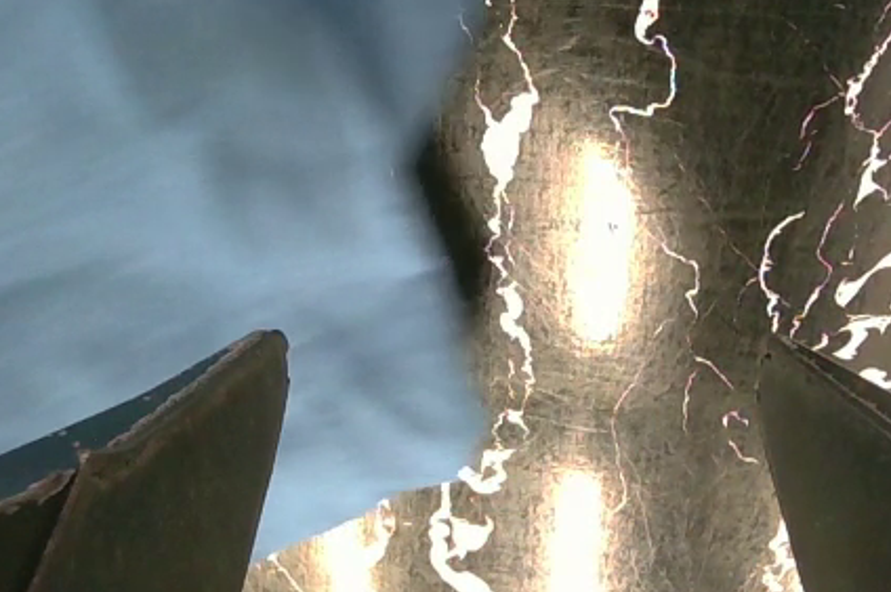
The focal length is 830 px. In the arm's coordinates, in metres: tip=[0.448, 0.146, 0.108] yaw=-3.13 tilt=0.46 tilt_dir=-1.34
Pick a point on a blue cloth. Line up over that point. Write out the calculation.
Blue cloth: at (154, 51)
Spot straight below the gripper: (555, 178)
Gap right in the image ≈ -0.115 m
Gap up in the image ≈ 0.036 m
Image right, in the arm's axes = (cos(yaw), sin(yaw)) = (cos(-3.13), sin(-3.13)) = (-1.000, -0.012)
Image up, in the arm's axes = (-sin(yaw), cos(yaw)) = (0.012, -1.000)
Move = gap right * image right + gap up * image up = -0.115 * (-1.000, -0.012) + 0.036 * (0.012, -1.000) = (0.115, -0.035) m
Goal = tip + move = (0.448, 0.146) + (0.115, -0.035) = (0.563, 0.111) m
Distance to move = sqrt(0.115^2 + (-0.035)^2) = 0.120 m
Lined up before the move (within 0.02 m)? 0.120 >= 0.02, so no
